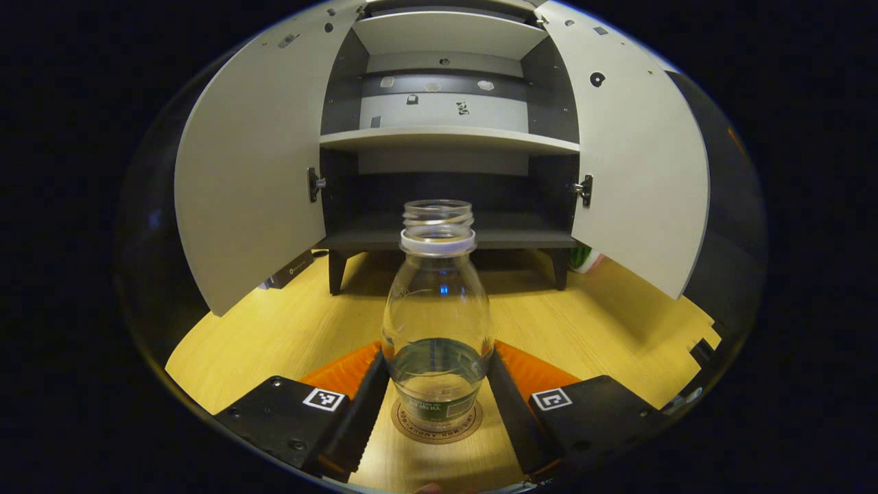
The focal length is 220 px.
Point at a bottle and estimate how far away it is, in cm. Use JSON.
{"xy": [437, 322], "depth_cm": 9.2}
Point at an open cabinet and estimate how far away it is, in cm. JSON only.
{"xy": [446, 136], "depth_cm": 30.3}
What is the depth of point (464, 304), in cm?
9.5
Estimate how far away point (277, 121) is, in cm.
16.3
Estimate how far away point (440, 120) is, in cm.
49.1
